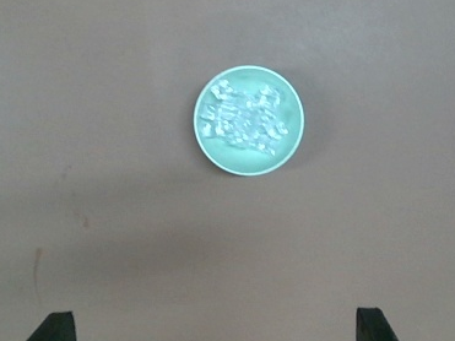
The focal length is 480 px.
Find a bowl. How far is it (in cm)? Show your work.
Location: (247, 79)
Edges: (193, 120), (303, 120)
Size in the image = 303 − 193 = 110 px
True size ≈ 13.9 cm
Depth = focal length × true size ÷ size in the image = 480 × 13.9 ÷ 110 = 60.7 cm
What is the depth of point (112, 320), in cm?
66.3
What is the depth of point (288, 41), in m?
0.62
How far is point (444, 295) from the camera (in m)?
0.67
